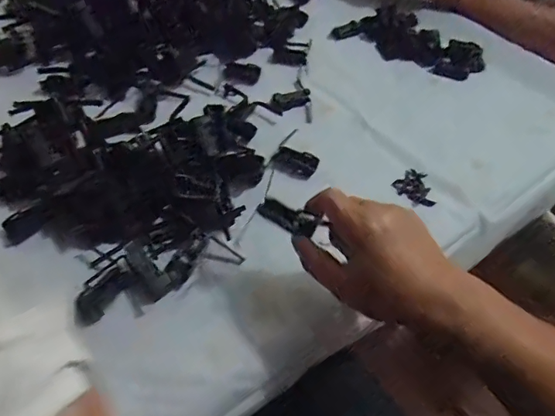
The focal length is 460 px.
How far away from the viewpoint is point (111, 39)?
0.550 meters

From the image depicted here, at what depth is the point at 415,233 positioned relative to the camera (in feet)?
1.032

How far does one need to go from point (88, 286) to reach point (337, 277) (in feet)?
0.629

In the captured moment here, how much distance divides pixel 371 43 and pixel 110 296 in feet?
1.644

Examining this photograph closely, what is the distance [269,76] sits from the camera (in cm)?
56.9

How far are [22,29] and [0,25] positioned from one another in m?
0.031

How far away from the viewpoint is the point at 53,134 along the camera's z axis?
42.1cm

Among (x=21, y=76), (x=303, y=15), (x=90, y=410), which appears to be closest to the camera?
(x=90, y=410)

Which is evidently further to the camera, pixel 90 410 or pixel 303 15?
pixel 303 15

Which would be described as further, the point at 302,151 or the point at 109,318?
the point at 302,151

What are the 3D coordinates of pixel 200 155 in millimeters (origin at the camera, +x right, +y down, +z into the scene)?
(-74, -50, 438)

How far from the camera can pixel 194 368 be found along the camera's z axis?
1.109ft

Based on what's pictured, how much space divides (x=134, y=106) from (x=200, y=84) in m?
0.087

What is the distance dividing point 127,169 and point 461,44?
19.76 inches

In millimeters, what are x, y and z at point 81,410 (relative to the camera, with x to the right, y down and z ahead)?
(-110, 114, 256)

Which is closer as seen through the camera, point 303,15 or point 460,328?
point 460,328

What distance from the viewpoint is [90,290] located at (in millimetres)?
353

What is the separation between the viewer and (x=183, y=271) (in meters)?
0.378

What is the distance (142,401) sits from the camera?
0.319m

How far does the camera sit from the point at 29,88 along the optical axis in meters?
0.521

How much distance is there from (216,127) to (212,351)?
0.217 m

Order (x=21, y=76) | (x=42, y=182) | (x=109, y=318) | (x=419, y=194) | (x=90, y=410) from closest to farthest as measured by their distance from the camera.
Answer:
(x=90, y=410) < (x=109, y=318) < (x=42, y=182) < (x=419, y=194) < (x=21, y=76)

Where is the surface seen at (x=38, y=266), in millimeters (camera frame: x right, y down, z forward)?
(-195, 48, 373)
